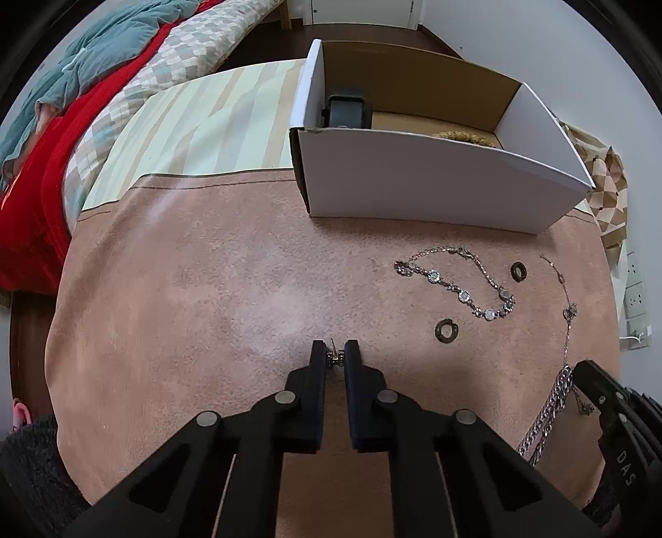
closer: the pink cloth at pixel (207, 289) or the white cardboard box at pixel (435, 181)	the white cardboard box
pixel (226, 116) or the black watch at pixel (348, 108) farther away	pixel (226, 116)
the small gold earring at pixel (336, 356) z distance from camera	129 mm
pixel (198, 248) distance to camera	148 mm
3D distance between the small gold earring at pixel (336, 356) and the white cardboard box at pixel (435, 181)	103 mm
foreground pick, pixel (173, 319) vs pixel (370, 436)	pixel (370, 436)
